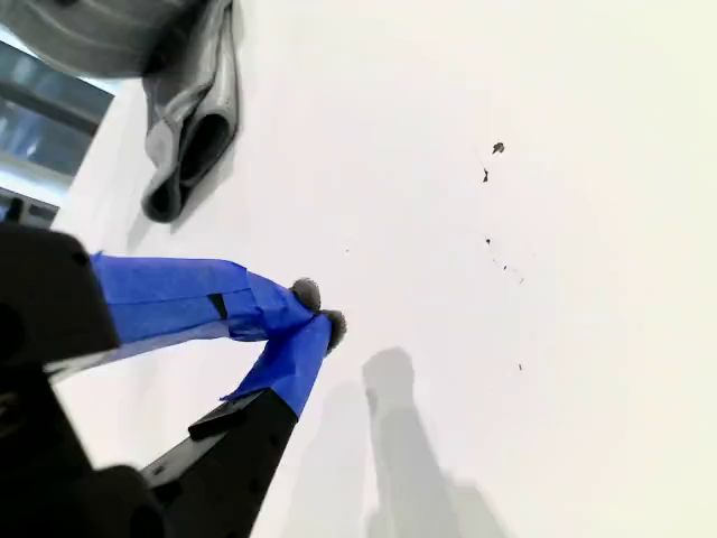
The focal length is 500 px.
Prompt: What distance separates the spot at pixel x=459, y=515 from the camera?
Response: 4.9 in

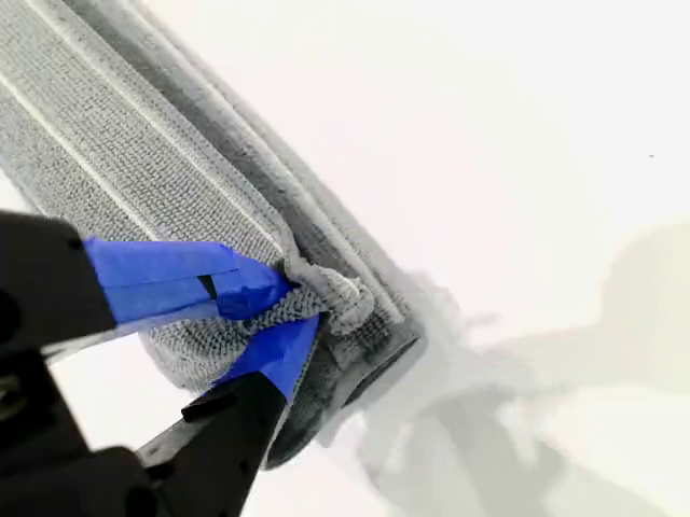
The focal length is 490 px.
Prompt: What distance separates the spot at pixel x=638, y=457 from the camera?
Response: 6.0 in

